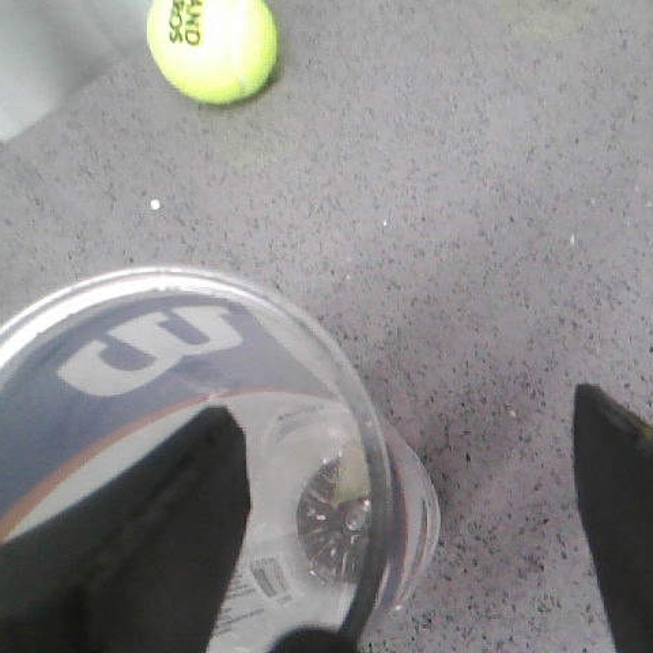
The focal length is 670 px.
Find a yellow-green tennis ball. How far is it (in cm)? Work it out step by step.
Position in the image: (212, 48)
Edges: (151, 51), (275, 51)
Size in the image = 275 − 151 = 124 px
Real size ≈ 6.8 cm
Distance = focal length × real size / size in the image = 670 × 6.8 / 124 = 36.7 cm
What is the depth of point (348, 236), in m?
0.364
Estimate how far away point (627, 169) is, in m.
0.353
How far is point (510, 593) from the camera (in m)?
0.282
